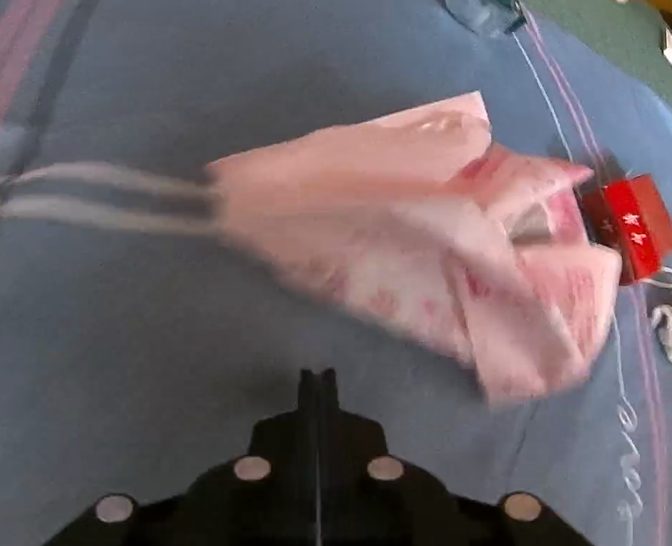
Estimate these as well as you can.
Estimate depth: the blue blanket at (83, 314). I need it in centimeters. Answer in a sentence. The estimated depth of the blue blanket at (83, 314) from the camera is 11.1 cm.
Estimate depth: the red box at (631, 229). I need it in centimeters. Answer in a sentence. The estimated depth of the red box at (631, 229) from the camera is 19.7 cm.
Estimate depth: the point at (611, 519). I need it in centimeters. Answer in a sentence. The estimated depth of the point at (611, 519) from the camera is 16.3 cm.
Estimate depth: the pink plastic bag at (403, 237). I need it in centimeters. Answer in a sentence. The estimated depth of the pink plastic bag at (403, 237) from the camera is 11.4 cm.
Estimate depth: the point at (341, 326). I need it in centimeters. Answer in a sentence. The estimated depth of the point at (341, 326) from the camera is 14.3 cm.
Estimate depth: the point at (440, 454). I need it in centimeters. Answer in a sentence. The estimated depth of the point at (440, 454) from the camera is 14.1 cm.
